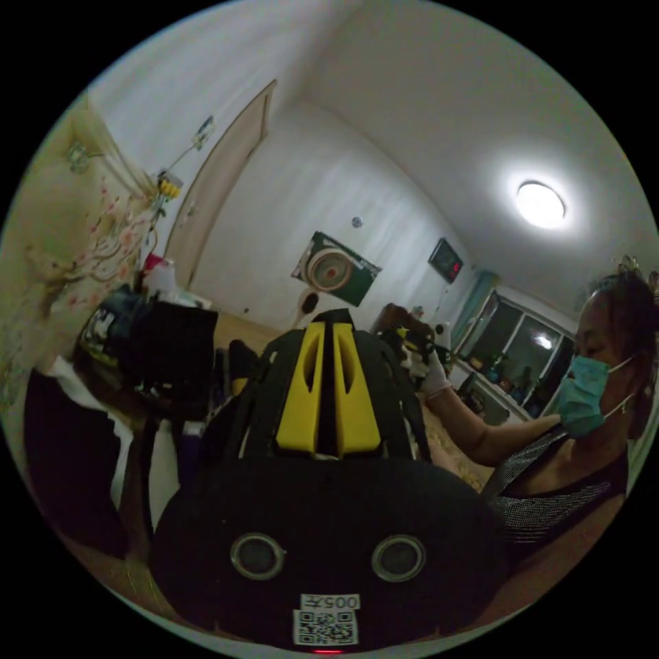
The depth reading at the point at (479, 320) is 5.1 meters.
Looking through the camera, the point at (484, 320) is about 5.0 meters away.
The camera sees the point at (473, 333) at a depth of 5.2 meters.
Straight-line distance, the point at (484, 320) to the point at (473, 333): 0.5 meters.
